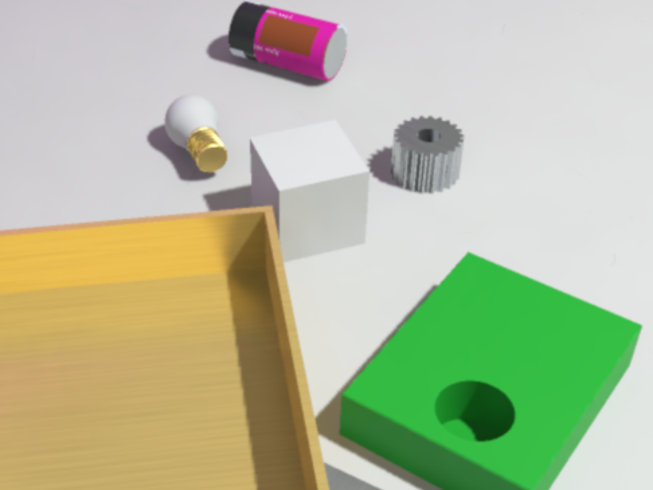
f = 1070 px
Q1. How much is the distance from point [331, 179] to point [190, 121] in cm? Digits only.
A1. 8

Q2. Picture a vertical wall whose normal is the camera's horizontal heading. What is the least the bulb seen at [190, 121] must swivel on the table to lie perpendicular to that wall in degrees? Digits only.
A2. 24

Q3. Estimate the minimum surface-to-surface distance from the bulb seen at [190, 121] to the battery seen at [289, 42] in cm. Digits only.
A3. 5

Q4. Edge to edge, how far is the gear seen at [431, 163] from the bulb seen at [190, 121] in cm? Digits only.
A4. 7

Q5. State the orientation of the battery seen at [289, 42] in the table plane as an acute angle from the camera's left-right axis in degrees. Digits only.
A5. 27

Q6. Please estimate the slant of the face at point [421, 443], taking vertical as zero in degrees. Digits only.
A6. 1

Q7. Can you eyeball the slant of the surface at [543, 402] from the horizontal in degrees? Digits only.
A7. 0

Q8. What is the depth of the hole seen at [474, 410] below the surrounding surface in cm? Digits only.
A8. 2

